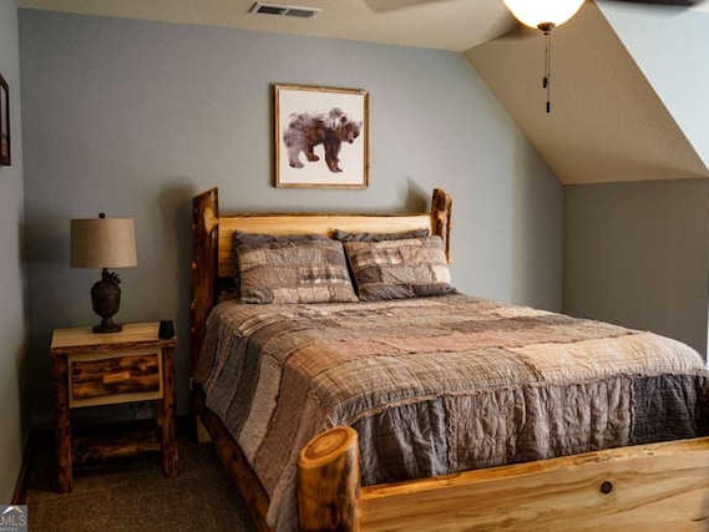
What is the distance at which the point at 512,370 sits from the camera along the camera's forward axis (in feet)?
6.61

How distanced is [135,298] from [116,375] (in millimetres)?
699

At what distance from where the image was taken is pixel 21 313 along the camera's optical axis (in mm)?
3144

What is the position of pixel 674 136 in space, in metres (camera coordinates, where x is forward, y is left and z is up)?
(3.54, -1.66, 0.67)

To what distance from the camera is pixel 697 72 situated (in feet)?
11.3

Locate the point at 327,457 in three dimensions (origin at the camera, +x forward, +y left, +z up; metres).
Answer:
(1.55, 0.06, -0.44)

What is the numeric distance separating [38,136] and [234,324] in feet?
4.78

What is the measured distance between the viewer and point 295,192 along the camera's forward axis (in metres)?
3.93

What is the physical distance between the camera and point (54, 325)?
349 centimetres

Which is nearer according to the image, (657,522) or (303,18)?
(657,522)

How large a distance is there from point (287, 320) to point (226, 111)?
1511 mm

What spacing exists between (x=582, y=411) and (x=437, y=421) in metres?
0.49

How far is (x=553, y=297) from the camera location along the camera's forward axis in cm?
467

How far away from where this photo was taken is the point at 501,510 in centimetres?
181

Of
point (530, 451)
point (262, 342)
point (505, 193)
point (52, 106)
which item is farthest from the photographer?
point (505, 193)

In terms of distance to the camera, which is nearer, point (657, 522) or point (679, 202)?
point (657, 522)

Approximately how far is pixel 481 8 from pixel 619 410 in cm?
216

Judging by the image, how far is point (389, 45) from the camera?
4.07 metres

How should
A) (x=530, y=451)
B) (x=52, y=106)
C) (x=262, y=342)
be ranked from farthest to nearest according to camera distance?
(x=52, y=106)
(x=262, y=342)
(x=530, y=451)

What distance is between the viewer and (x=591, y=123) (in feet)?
12.9

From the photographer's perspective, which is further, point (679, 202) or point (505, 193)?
point (505, 193)

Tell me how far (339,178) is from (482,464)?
2.39 meters

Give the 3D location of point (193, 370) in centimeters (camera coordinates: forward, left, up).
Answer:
(364, 86, -56)
